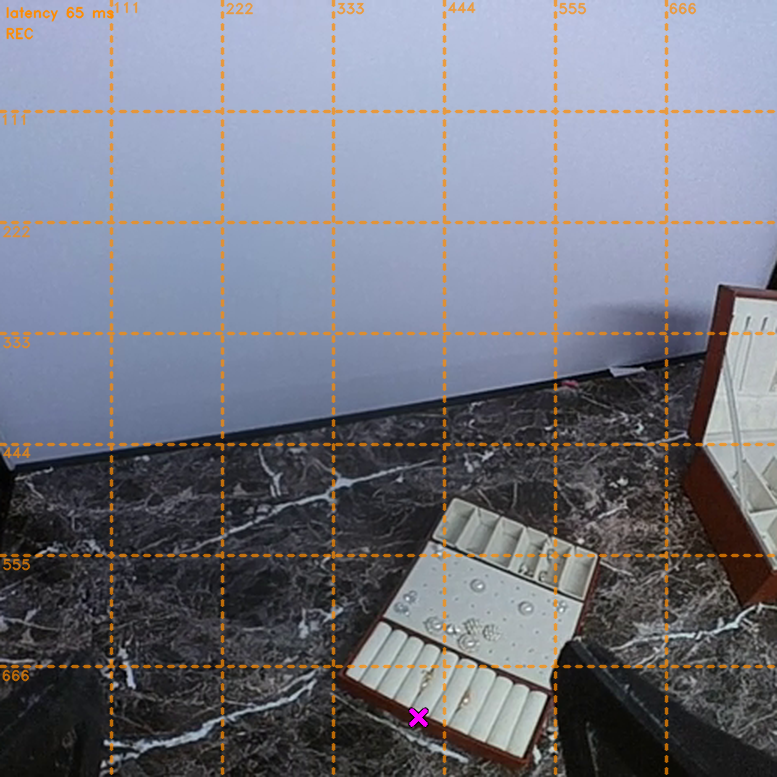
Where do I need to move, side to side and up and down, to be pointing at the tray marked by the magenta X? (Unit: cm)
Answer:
To aim the arm at the tray marked by the magenta X, jog it 6.8 centimetres to the right and 26.7 centimetres down.
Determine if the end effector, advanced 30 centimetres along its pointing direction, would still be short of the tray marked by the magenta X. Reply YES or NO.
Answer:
NO
